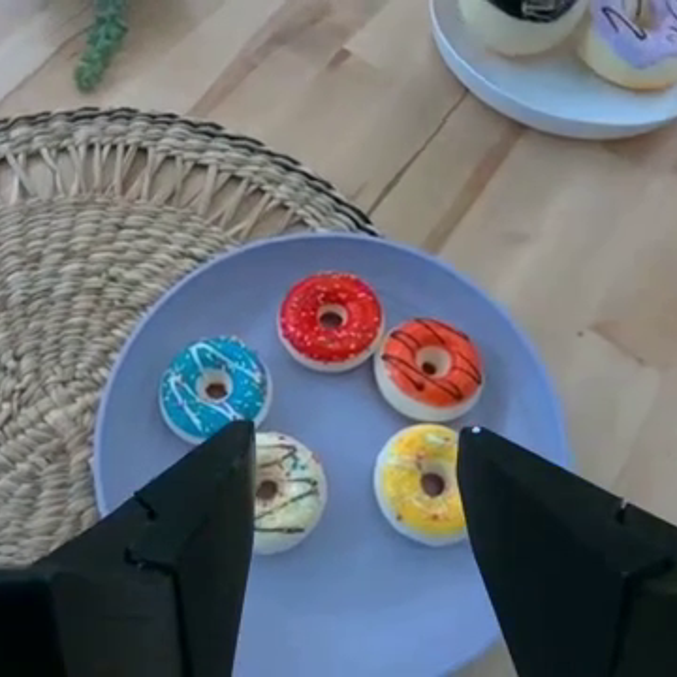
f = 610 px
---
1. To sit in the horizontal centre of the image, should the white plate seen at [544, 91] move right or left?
Left.
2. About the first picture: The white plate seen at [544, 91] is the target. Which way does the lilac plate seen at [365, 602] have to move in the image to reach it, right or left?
Right.
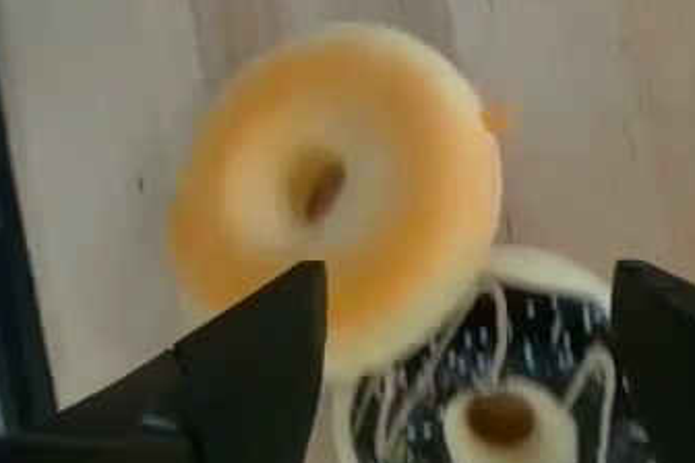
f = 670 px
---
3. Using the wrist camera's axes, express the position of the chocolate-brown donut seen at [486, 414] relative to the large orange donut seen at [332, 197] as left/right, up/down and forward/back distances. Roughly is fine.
Right by 3cm / down by 5cm / forward by 1cm.
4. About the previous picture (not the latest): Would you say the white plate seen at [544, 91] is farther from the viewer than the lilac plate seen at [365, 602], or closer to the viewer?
Farther.
